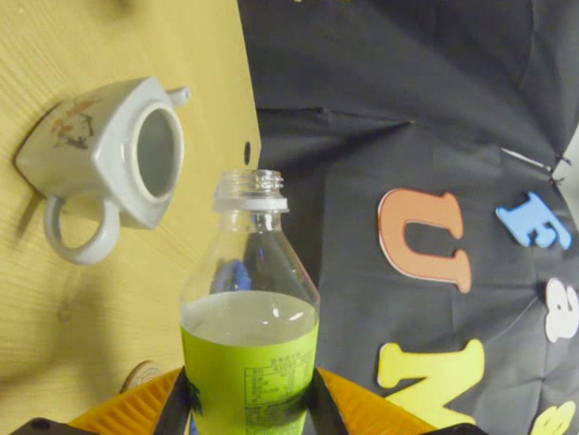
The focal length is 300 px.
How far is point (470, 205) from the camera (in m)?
0.793
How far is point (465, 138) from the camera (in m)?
0.906
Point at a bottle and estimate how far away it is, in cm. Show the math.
Position in the image: (251, 298)
Opposite edges: (181, 326), (317, 326)
Size in pixels = 317 − 181 = 136 px
Actual size ≈ 5.1 cm
Distance = focal length × actual size / size in pixels = 300 × 5.1 / 136 = 11.2 cm
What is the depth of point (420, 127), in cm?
91.3
